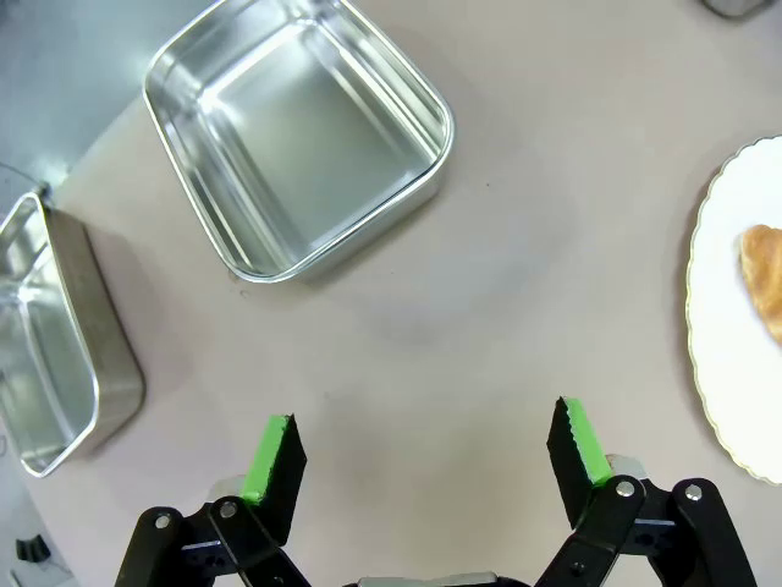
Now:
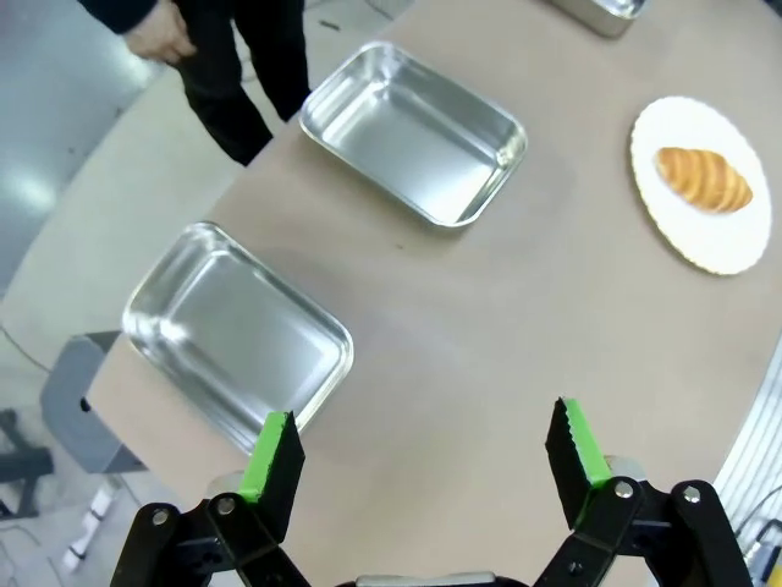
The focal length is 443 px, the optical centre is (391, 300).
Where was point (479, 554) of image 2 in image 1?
out of view
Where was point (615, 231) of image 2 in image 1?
[610, 353]
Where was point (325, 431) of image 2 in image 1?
[115, 463]
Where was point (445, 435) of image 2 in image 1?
hidden
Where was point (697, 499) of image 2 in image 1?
on the gripper
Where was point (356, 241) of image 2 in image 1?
[193, 248]
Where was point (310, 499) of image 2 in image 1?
[96, 519]
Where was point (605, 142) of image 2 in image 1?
[659, 183]
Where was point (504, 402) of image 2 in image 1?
[308, 540]
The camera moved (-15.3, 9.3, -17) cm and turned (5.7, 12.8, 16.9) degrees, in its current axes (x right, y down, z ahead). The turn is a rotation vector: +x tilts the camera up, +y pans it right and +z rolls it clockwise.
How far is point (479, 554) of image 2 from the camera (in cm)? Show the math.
Same point in image 1: out of view, so can't triangulate
Depth by eye ≈ 36.0 cm
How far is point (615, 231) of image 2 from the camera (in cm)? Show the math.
Same point in image 1: (610, 353)
Lens distortion: too large to triangulate
Depth by eye ≈ 40.9 cm
